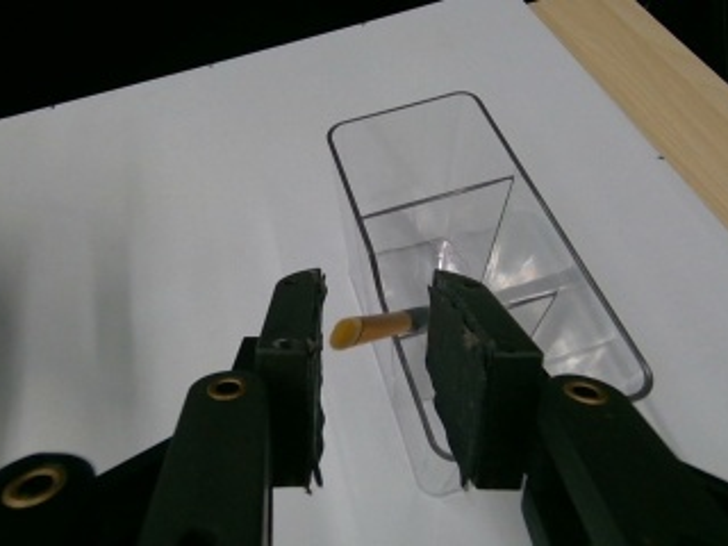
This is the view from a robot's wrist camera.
What's the distance from my viewpoint to the spot at pixel (85, 371)? Round it. Use a full sentence.
Relative to the camera, the spot at pixel (85, 371) sits at a depth of 25 cm.
Does the gap between the lens and the spot at pixel (230, 212) exceed 10 cm?
yes
i need the depth for the stick at (369, 328)
Round it. Use a full sentence.
The estimated depth of the stick at (369, 328) from the camera is 13 cm.
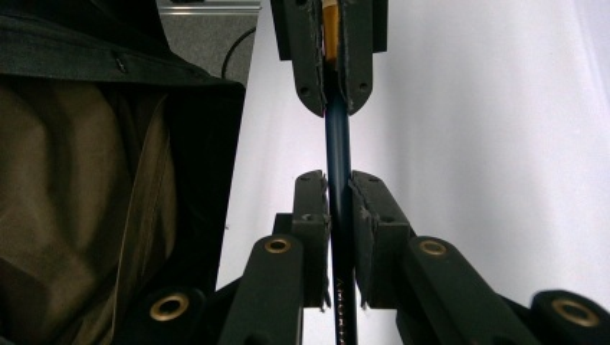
What's the distance from my viewpoint to the blue handle at (338, 144)? Round it. Use a full sentence.
Relative to the camera, the blue handle at (338, 144) sits at a depth of 9 cm.
Does the gap between the lens and the spot at pixel (400, 255) exceed 4 cm?
yes
i need the depth for the spot at pixel (212, 224)
Round it. Use a full sentence.
The estimated depth of the spot at pixel (212, 224) from the camera is 34 cm.
